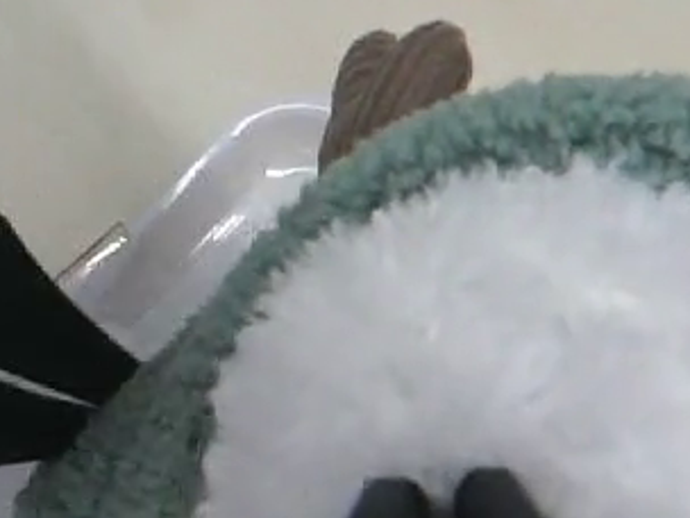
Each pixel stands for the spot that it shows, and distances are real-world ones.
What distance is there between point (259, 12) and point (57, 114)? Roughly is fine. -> Approx. 0.07 m.
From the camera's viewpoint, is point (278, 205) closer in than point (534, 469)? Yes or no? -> No.
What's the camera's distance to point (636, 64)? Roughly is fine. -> Approx. 0.32 m.
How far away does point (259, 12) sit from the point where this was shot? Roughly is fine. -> Approx. 0.34 m.
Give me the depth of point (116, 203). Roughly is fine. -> Approx. 0.33 m.
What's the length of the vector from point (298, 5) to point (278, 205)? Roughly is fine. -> Approx. 0.06 m.
